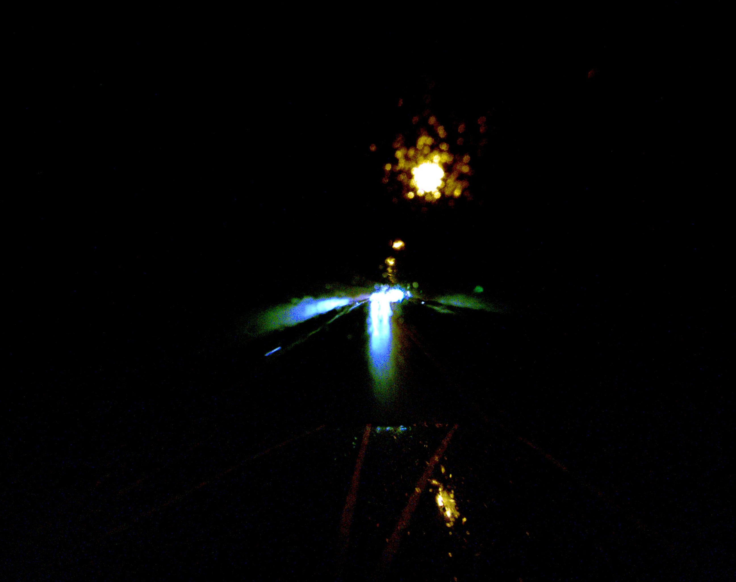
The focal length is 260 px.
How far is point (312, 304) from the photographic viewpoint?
1538 cm

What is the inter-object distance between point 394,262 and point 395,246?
11188 mm

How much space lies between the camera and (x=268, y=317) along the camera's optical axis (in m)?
9.05

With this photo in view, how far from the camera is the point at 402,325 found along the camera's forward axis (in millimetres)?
12437

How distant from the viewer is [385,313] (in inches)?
749

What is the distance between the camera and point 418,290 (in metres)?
46.1

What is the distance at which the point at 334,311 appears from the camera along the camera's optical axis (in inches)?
829

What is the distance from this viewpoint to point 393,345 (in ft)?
26.1

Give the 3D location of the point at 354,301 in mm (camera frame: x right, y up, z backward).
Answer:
(-2126, -1097, -36566)

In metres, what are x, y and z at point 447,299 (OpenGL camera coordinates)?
(7.22, -0.55, -23.77)

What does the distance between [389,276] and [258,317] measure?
51.8 meters

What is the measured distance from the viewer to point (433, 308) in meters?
22.5

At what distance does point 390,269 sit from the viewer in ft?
139

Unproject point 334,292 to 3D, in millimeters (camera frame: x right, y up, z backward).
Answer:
(-3165, 84, -23552)
